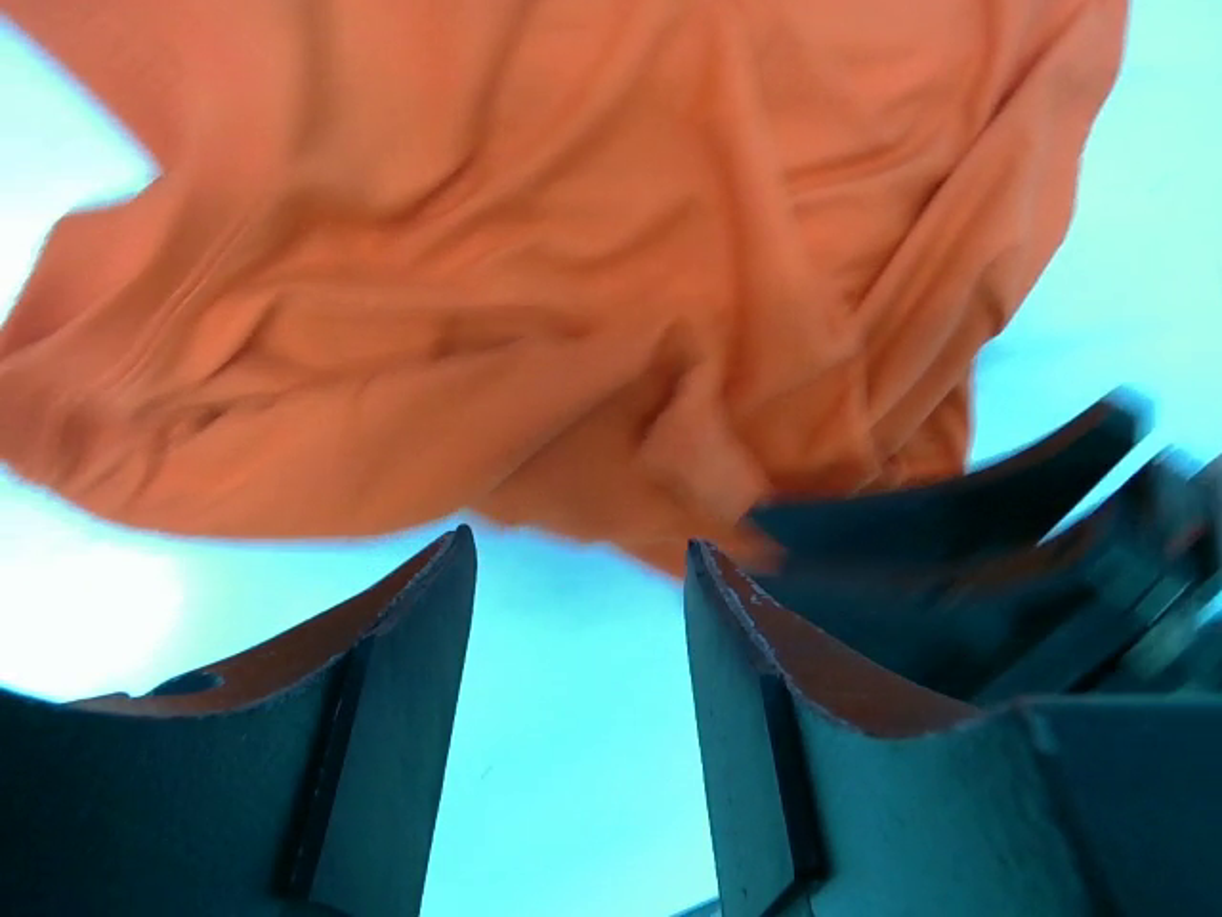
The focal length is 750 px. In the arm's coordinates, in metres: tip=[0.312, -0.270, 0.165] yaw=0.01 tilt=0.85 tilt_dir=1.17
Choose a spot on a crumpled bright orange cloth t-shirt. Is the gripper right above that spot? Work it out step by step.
Crumpled bright orange cloth t-shirt: pixel (573, 268)
Where the gripper would land: (452, 478)
Gap right in the image: about 0.054 m
Gap up in the image: about 0.075 m
Image right, in the arm's axes = (cos(yaw), sin(yaw)) = (cos(0.01), sin(0.01)) = (1.000, 0.010)
Image up, in the arm's axes = (-sin(yaw), cos(yaw)) = (-0.010, 1.000)
Move = gap right * image right + gap up * image up = 0.054 * (1.000, 0.010) + 0.075 * (-0.010, 1.000) = (0.053, 0.076) m
Target = tip + move = (0.312, -0.270) + (0.053, 0.076) = (0.365, -0.194) m
Length of the move = sqrt(0.053^2 + 0.076^2) = 0.093 m
Lined up (within 0.02 m)? 0.093 >= 0.02, so no
